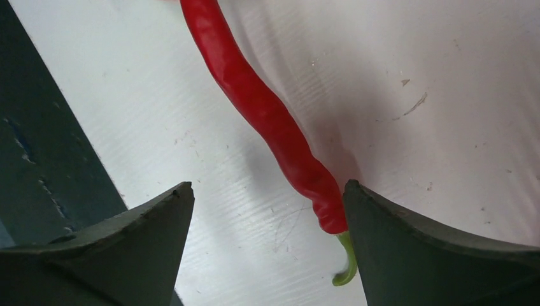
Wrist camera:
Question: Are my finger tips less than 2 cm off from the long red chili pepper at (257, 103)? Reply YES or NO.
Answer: NO

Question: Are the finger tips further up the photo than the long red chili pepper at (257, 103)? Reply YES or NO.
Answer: NO

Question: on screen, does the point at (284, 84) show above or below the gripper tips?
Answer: above

